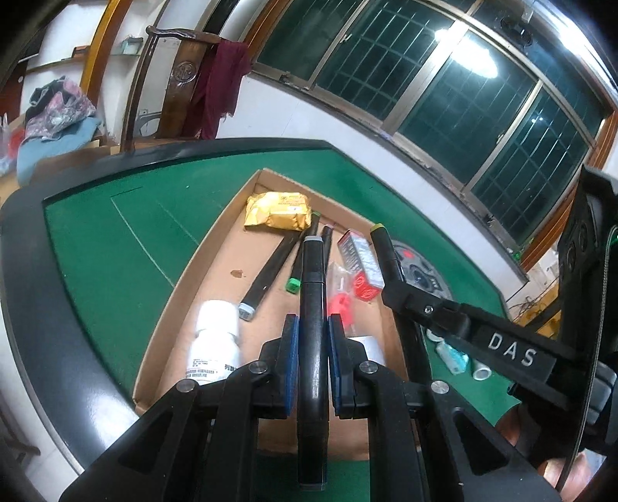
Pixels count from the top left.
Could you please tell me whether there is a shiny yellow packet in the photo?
Yes, there is a shiny yellow packet in the photo.
Tell me how far into the scene the spot located at (313, 238) sits, measured from the camera. Report lengths in cm. Answer in JSON.
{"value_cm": 15.1}
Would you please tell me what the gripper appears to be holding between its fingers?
A black marker-like stick
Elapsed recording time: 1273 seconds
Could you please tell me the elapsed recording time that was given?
The elapsed recording time given is 1273 seconds.
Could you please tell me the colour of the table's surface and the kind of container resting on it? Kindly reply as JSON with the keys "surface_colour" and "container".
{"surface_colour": "green", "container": "open cardboard box"}
